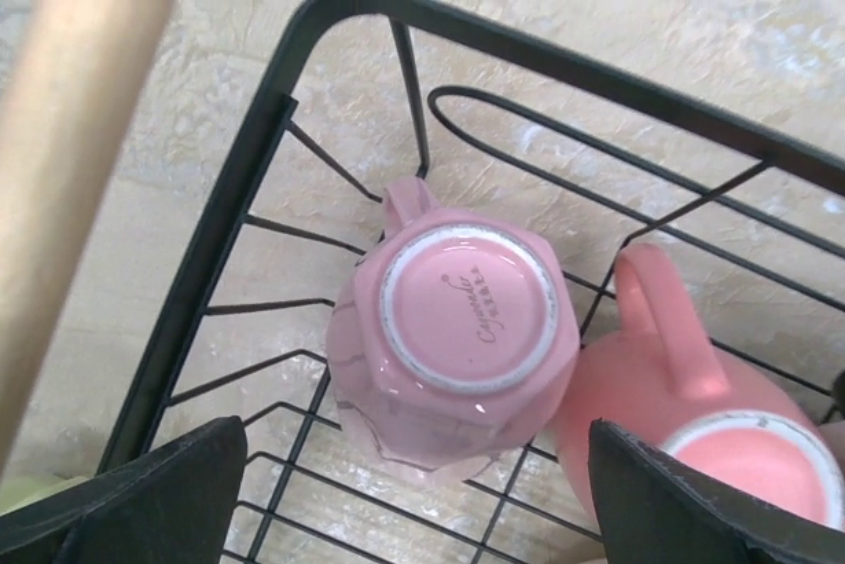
<question>Gripper shoves the handle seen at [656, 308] sideways, camera view: which way does it go, right or left?
Options: right | left</question>
<answer>right</answer>
<question>Could a small leftward step, from the camera's view, help line the gripper up with the handle?
Options: no | yes</question>
<answer>no</answer>
